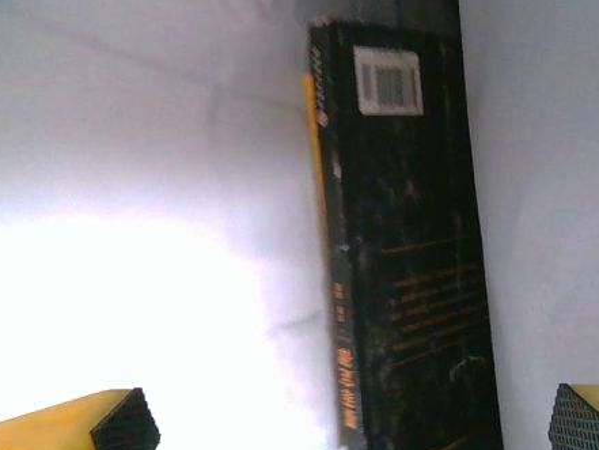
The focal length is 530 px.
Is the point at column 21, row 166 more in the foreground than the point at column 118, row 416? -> No.
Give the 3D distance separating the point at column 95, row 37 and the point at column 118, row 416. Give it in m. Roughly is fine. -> 0.20 m.
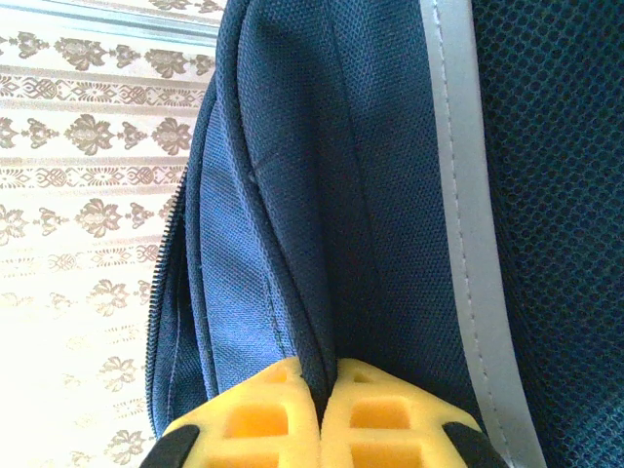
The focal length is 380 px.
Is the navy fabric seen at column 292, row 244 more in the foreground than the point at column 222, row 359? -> Yes.
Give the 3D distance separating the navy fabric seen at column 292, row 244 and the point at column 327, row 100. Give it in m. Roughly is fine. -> 0.04 m.
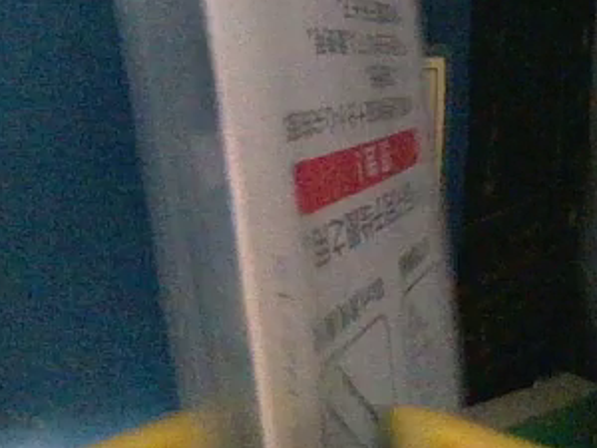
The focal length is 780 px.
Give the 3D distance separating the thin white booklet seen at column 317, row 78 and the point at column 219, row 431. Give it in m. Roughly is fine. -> 0.05 m.
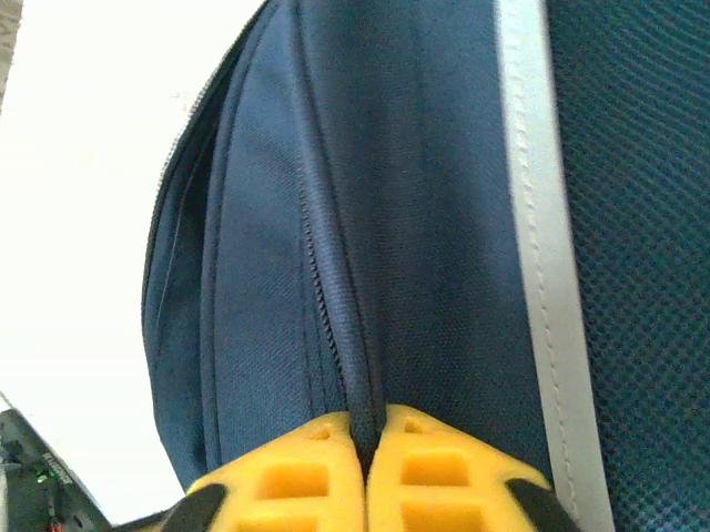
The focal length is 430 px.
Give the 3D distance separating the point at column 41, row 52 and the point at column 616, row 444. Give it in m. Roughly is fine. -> 0.53 m.
